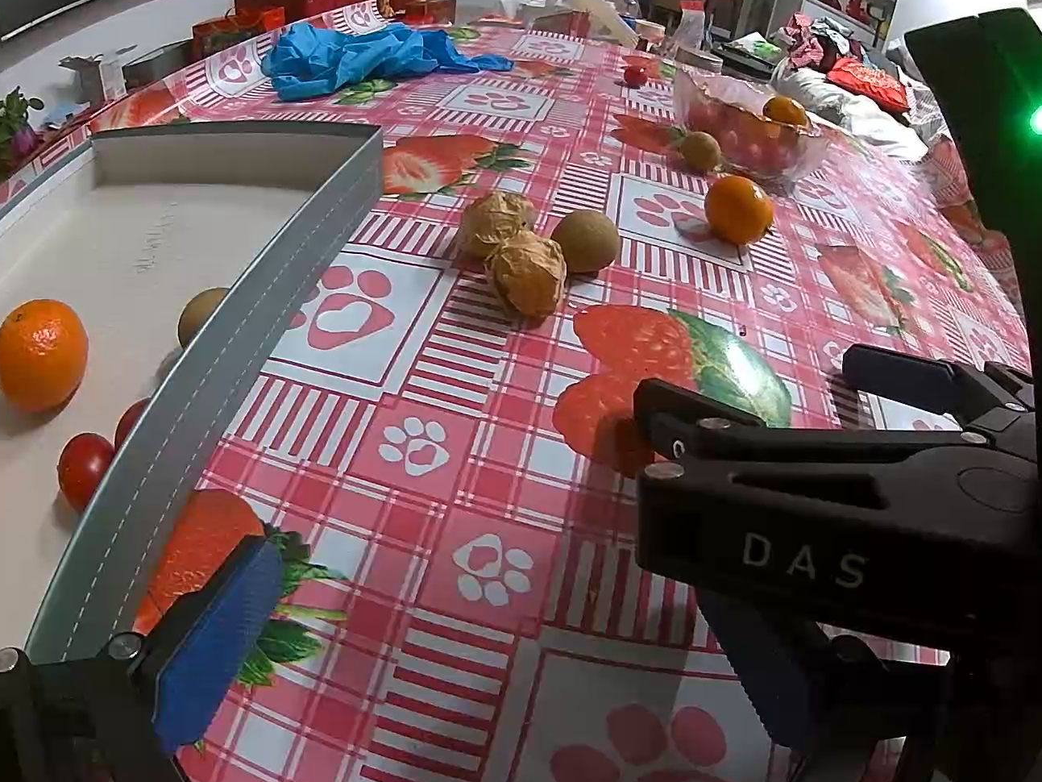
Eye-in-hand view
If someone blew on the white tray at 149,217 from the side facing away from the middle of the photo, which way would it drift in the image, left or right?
Right.
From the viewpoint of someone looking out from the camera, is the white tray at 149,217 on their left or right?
Left.
